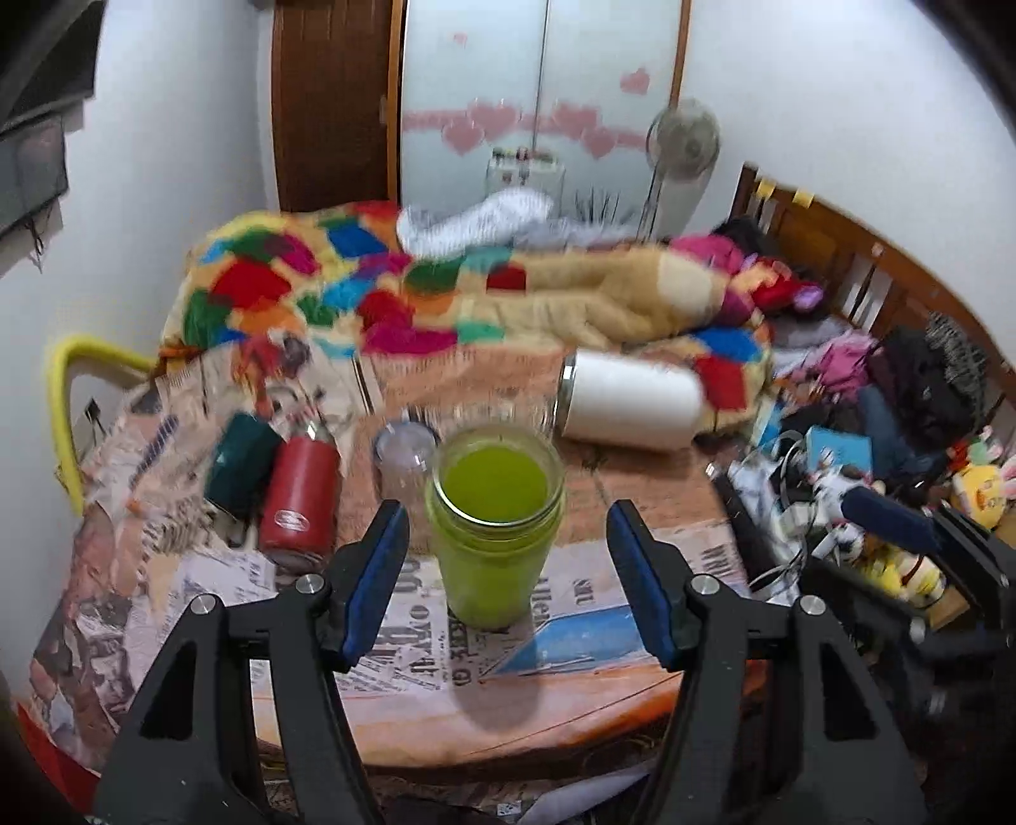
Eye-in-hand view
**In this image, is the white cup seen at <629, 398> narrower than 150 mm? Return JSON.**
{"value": true}

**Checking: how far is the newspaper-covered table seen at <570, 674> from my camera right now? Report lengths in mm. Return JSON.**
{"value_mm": 237}

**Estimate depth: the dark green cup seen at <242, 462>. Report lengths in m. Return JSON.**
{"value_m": 0.279}

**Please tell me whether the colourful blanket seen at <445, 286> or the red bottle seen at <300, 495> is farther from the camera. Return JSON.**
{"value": "colourful blanket"}

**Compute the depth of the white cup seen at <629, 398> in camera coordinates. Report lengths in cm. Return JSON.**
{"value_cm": 33.8}

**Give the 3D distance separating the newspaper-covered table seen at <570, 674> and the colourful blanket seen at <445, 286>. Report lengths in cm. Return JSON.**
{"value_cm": 70.7}

